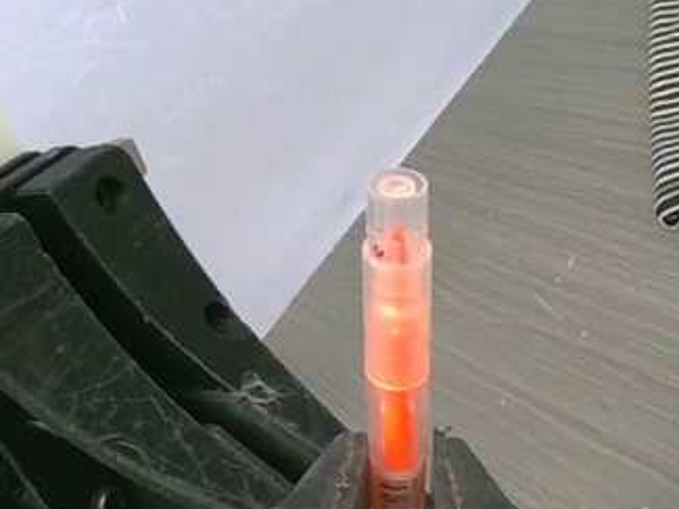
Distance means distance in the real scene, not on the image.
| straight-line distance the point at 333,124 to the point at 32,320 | 68.4 centimetres. |
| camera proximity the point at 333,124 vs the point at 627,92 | The point at 627,92. |
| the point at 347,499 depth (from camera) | 10.9 centimetres. |
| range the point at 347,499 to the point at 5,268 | 7.6 centimetres. |
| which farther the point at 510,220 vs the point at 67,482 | The point at 510,220. |
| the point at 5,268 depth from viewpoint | 14.7 centimetres. |
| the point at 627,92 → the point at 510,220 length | 14.1 centimetres. |
